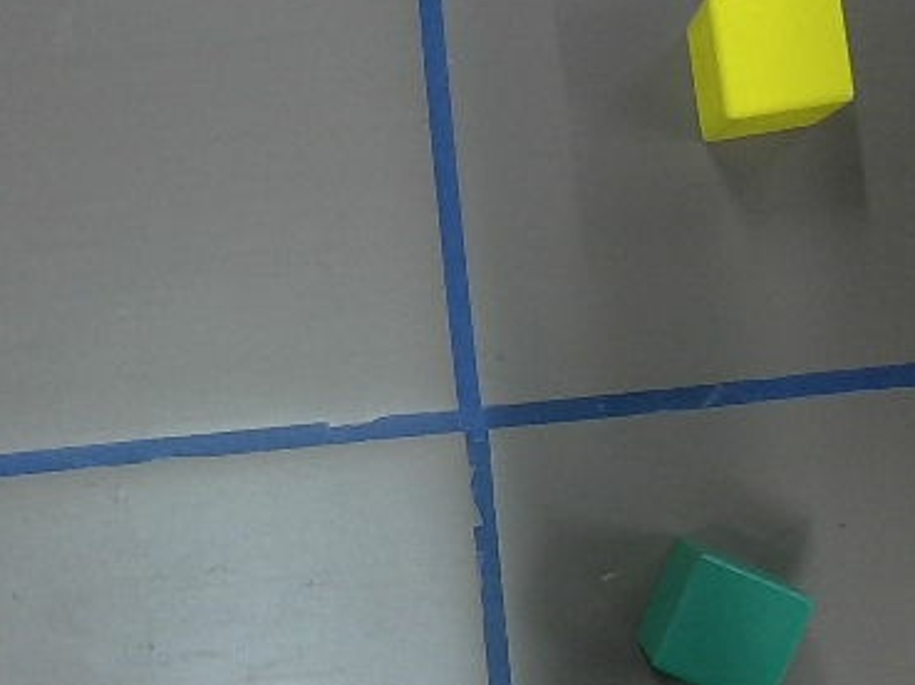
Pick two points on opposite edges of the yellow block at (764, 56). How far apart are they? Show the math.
Physical span ≈ 6.1 cm
Edge pixels: (692, 67), (846, 45)
Apparent span = √((846 - 692)² + (67 - 45)²) = 156 px
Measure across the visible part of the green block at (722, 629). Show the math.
Physical span ≈ 4.9 cm
Edge pixels: (699, 684), (747, 570)
Apparent span = √((747 - 699)² + (684 - 570)²) = 124 px
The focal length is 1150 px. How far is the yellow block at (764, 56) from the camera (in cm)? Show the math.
Distance = focal length · physical span / apparent span = 1150 · 6.1 / 156 = 45.0 cm
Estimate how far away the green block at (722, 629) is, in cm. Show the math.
Distance = focal length · physical span / apparent span = 1150 · 4.9 / 124 = 45.4 cm
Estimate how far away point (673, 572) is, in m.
0.489
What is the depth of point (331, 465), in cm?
50.8
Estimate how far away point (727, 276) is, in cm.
49.9
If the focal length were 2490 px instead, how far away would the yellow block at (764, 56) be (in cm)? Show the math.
Distance = focal length · physical span / apparent span = 2490 · 6.1 / 156 = 97.4 cm
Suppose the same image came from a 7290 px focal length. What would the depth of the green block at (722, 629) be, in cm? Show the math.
Distance = focal length · physical span / apparent span = 7290 · 4.9 / 124 = 288.1 cm
